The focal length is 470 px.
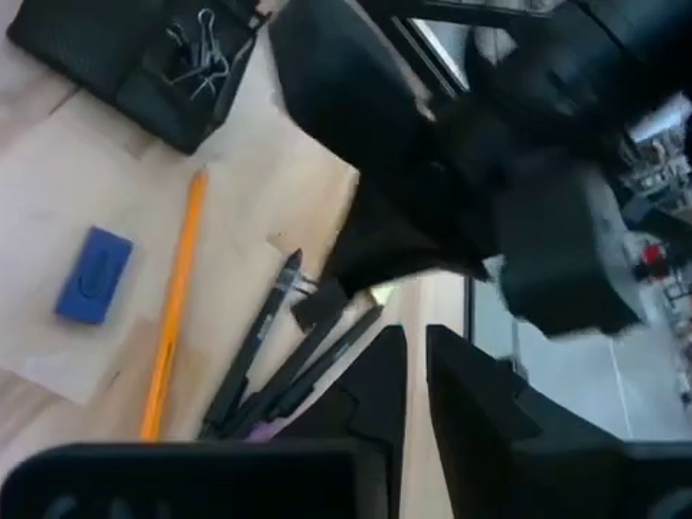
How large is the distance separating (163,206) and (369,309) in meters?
0.169

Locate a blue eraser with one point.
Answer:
[92, 274]

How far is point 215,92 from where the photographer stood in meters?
0.310

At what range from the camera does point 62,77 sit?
0.848 ft

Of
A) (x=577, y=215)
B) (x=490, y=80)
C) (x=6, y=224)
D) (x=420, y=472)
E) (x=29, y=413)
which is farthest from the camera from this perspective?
(x=420, y=472)

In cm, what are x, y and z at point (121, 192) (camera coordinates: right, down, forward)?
(-12.0, -3.6, 25.8)

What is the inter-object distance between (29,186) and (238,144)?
13.9 cm

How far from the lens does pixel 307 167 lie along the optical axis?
1.256 feet

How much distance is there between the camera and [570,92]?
0.148 m

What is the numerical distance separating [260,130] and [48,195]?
6.46 inches

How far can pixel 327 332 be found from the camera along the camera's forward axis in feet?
1.053

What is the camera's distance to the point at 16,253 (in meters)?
0.211

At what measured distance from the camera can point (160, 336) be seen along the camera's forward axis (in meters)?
0.241

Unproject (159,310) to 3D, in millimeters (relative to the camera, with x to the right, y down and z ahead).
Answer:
(-96, 27, 247)

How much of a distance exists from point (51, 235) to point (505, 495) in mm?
232

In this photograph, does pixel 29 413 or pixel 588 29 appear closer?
pixel 588 29

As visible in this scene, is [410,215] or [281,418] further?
[281,418]

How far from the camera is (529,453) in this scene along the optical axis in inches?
2.05
